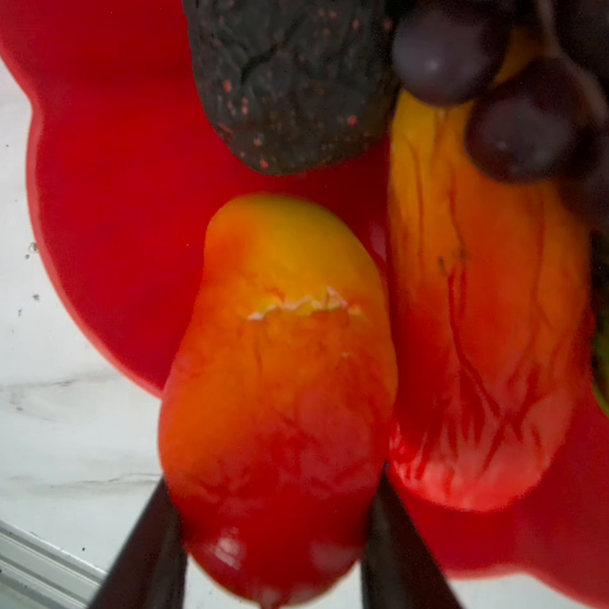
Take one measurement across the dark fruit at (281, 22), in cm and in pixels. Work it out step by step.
Physical size ≈ 3.8 cm
Edge pixels: (188, 22), (395, 22)
Apparent size = 395 − 188 = 207 px
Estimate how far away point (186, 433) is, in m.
0.079
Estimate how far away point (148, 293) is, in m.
0.126
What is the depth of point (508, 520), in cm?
11.6
